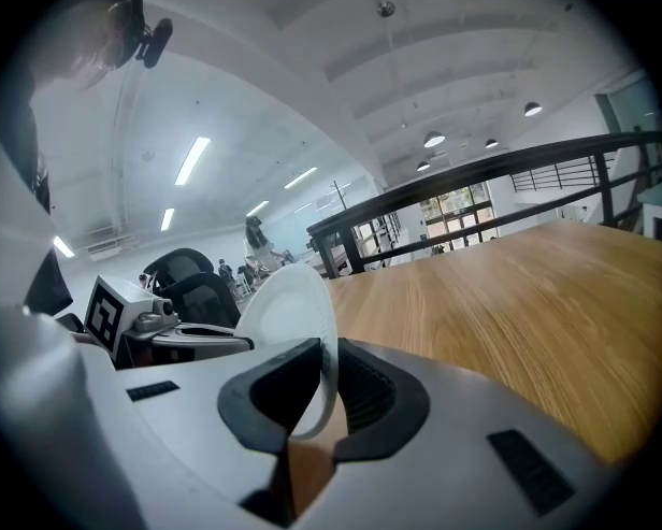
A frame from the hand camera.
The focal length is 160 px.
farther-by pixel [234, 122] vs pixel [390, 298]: 193 centimetres
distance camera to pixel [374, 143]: 459 centimetres
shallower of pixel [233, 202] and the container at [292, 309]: the container at [292, 309]
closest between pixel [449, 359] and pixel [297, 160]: pixel [449, 359]
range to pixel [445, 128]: 389 centimetres
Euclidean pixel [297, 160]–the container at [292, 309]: 576 centimetres
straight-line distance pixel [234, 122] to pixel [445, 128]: 637 centimetres
